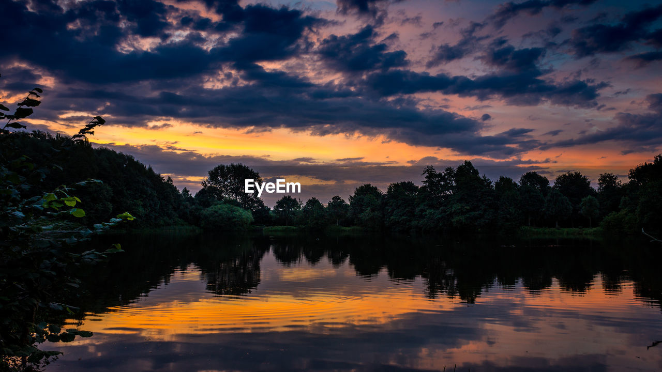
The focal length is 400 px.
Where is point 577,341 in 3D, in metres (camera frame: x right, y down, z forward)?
(5.98, 3.77, 9.66)

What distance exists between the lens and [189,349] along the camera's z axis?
28.7 feet

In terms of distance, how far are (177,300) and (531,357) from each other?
11222 millimetres

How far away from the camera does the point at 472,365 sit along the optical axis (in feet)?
26.6

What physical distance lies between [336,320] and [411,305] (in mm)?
3379

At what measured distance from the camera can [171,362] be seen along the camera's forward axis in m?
7.93

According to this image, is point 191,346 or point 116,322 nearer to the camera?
point 191,346

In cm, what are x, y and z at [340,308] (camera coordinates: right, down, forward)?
(32, 410, 1337)

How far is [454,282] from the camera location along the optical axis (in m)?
18.5

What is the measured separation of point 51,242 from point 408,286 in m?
15.7

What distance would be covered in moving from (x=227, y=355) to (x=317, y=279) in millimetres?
11738

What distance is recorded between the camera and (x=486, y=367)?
8008 millimetres

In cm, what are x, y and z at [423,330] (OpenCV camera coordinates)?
(246, 383, 1056)

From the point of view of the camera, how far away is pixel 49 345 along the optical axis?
28.6ft

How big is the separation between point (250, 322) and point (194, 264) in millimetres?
15421

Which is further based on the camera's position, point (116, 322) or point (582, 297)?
point (582, 297)

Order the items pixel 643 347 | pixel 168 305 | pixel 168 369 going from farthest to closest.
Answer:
pixel 168 305
pixel 643 347
pixel 168 369

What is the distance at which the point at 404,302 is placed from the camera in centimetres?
1427

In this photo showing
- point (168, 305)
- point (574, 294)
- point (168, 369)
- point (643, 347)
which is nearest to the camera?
point (168, 369)

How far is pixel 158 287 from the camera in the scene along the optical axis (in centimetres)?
1675

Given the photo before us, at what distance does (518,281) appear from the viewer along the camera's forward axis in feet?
61.9

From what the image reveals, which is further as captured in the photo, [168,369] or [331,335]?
[331,335]

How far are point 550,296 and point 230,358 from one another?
41.7 feet
